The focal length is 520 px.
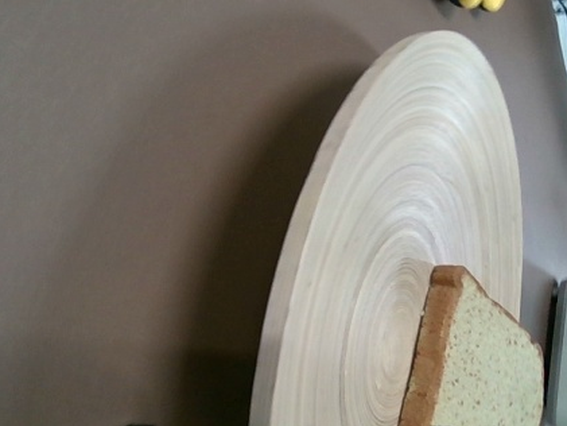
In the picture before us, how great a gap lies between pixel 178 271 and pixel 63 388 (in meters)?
0.04

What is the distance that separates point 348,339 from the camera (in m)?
0.21

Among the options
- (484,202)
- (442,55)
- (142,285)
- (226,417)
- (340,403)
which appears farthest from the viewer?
(484,202)

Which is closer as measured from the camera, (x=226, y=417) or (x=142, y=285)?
(x=142, y=285)

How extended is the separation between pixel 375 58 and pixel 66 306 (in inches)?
7.43

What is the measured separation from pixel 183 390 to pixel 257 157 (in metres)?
0.08

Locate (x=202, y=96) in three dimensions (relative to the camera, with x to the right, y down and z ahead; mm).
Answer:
(-24, -35, 162)

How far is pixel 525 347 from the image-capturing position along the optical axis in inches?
13.07

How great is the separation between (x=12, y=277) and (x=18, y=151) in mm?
27

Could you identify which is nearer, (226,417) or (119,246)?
(119,246)

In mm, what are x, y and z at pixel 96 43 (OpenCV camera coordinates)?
(-45, -41, 132)

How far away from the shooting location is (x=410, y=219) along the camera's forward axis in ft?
0.82

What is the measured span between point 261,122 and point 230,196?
0.099 feet

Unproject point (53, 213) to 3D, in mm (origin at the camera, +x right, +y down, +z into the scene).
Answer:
(-53, 0, 124)

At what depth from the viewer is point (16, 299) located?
0.12 meters

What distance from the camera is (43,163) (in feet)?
0.40

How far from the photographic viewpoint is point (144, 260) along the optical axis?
0.14 m

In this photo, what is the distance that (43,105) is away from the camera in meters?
0.12

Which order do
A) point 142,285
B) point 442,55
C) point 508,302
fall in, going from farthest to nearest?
1. point 508,302
2. point 442,55
3. point 142,285

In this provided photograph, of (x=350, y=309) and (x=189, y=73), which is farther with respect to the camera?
(x=350, y=309)

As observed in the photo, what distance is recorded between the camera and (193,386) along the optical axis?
0.16 metres

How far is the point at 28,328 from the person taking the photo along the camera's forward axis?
0.392 feet
